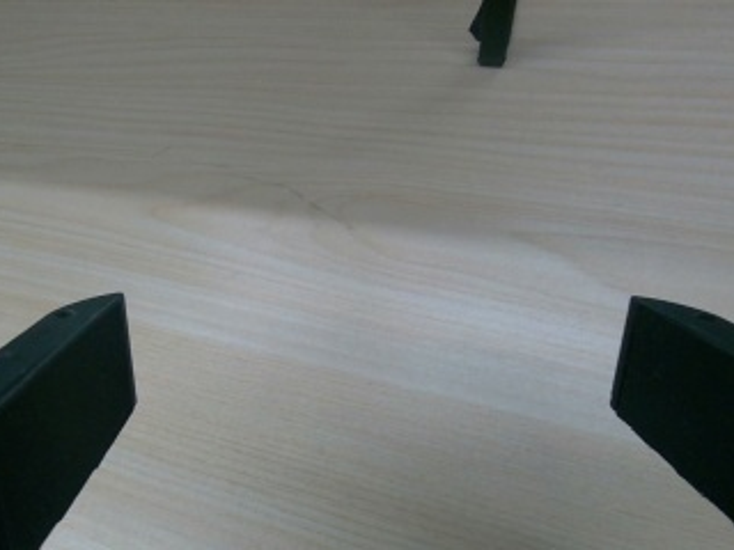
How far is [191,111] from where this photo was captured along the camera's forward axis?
0.30 meters

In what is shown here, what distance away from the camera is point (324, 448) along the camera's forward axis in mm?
183

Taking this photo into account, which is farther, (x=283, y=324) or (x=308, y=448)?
(x=283, y=324)

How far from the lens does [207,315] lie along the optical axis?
21.9 cm

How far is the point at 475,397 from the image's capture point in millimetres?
189

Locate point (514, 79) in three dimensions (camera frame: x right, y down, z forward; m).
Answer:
(0.081, -0.108, 0.282)

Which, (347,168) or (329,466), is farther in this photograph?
(347,168)

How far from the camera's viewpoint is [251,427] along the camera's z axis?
0.19 metres

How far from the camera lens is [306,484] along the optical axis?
0.18m

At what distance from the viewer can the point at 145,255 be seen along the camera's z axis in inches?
9.51

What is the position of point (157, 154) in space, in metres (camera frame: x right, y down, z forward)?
(-0.123, -0.070, 0.281)

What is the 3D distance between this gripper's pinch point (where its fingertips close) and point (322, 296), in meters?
0.11

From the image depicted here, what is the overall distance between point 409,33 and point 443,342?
0.21 metres

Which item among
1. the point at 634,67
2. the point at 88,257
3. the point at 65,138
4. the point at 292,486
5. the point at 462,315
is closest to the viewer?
the point at 292,486

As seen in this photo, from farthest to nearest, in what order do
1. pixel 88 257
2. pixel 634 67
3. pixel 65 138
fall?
pixel 65 138, pixel 634 67, pixel 88 257

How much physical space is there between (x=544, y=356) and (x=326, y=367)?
0.08 m

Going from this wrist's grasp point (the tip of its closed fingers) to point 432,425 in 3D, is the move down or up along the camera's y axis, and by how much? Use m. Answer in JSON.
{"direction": "down", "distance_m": 0.046}

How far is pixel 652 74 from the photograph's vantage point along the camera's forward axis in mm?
272

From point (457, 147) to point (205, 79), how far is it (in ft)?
0.57

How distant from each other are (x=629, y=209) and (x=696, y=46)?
0.400ft

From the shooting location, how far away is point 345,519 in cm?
16.9

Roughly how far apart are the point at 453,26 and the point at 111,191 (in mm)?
228

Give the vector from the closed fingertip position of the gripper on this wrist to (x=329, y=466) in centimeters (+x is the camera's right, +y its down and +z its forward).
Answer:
(-1.3, 6.1, 6.7)

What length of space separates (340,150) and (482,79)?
91 mm

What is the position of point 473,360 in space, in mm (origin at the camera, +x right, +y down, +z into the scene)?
(41, 33, 197)

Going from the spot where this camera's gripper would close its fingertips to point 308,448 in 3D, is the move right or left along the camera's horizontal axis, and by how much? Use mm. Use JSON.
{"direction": "left", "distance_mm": 21}
